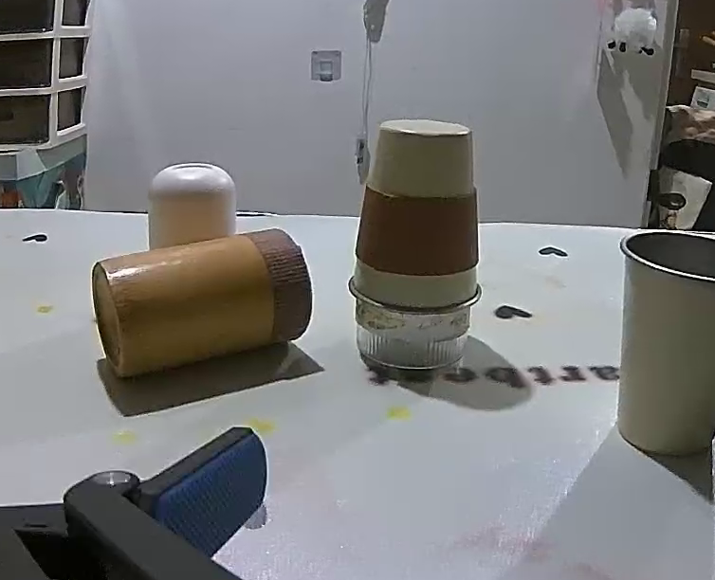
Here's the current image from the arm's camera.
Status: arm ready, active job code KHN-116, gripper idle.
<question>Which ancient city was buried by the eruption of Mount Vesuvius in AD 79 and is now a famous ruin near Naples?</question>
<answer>Pompeii</answer>
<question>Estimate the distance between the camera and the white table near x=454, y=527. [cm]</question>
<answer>roughly 28.7 cm</answer>
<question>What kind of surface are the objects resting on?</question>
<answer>They are on a white tabletop with some dark heart shapes and printed letters.</answer>
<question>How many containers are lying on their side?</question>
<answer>One container is lying on its side.</answer>
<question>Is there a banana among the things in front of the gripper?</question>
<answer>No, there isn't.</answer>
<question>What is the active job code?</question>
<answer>The active job code is KHN-116.</answer>
